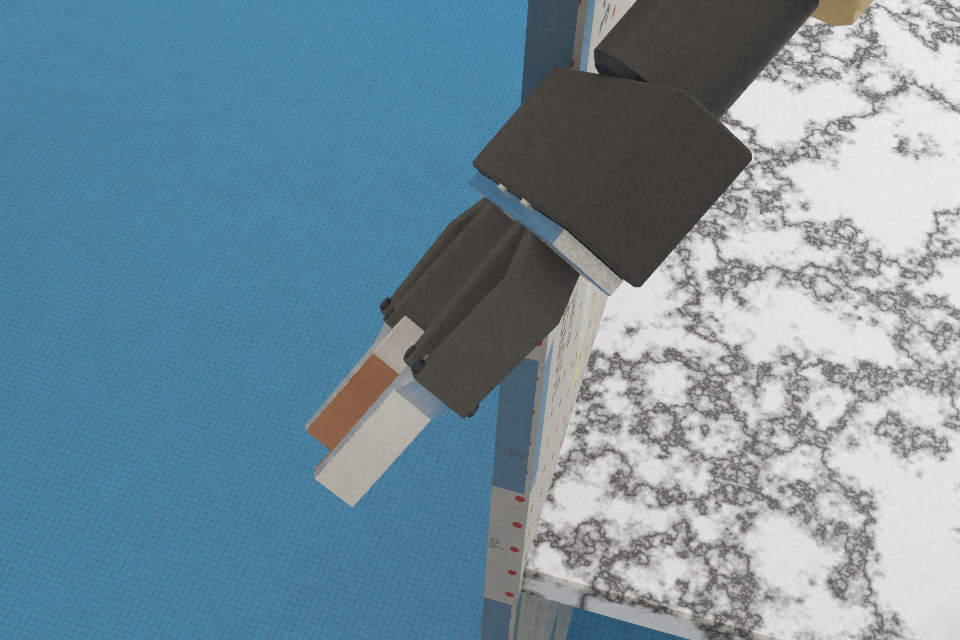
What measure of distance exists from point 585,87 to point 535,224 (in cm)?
6.5

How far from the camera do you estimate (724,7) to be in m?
0.385

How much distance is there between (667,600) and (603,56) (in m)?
0.447

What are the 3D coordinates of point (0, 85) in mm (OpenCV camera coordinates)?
(-812, -397, 2305)

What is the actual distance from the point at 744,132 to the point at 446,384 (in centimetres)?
69.1

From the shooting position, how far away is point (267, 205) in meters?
2.153

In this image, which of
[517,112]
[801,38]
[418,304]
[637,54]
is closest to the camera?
[637,54]

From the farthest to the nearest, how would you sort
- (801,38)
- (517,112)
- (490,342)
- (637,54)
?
(801,38)
(517,112)
(637,54)
(490,342)

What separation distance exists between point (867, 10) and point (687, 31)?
2.559 ft

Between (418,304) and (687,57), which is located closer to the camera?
(687,57)

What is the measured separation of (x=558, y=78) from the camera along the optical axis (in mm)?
451

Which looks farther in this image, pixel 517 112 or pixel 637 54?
pixel 517 112

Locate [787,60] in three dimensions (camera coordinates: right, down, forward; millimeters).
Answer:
(240, -202, 1062)

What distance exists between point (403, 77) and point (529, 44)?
191.3 cm

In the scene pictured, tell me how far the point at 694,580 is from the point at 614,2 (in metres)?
0.378

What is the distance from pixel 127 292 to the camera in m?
2.034

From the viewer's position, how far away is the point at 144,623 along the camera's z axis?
5.594 ft

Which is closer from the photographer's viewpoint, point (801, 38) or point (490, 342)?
point (490, 342)

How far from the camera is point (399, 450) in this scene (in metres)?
0.389

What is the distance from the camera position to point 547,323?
1.191 ft

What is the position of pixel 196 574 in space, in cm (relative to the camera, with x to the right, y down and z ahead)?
(-36.4, 32.7, 174.9)

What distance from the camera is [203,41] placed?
7.845 feet

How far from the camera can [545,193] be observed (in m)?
0.372
